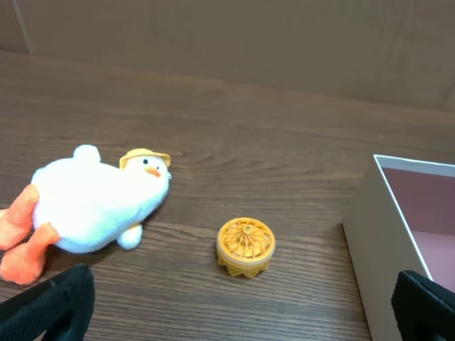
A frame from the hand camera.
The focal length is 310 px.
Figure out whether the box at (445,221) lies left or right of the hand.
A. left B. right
B
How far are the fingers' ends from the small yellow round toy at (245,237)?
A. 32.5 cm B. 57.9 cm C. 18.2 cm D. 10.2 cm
C
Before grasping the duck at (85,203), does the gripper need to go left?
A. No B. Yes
B
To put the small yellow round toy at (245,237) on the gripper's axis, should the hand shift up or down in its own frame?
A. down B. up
A
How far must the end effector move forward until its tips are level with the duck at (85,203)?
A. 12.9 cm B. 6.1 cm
A
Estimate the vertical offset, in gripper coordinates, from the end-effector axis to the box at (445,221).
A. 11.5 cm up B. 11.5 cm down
B
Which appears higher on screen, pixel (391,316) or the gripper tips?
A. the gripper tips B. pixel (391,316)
A
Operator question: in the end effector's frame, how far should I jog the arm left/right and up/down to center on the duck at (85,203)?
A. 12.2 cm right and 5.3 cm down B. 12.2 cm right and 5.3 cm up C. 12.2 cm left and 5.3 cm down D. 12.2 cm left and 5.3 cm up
C
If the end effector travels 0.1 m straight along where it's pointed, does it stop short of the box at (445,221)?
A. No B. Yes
B
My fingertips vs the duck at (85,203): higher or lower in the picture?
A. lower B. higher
A
